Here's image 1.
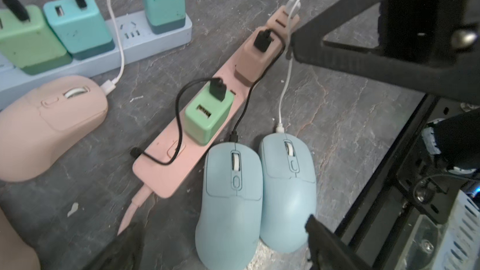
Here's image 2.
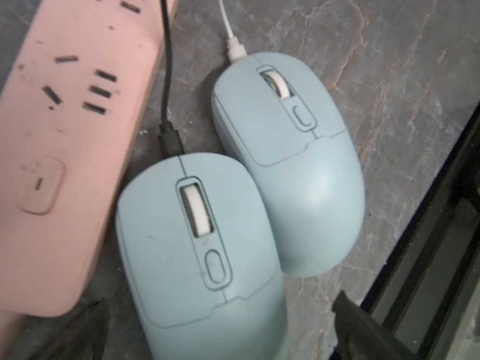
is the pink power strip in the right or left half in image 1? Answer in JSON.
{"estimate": "left"}
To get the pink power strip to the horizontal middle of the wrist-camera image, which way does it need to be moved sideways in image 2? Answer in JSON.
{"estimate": "right"}
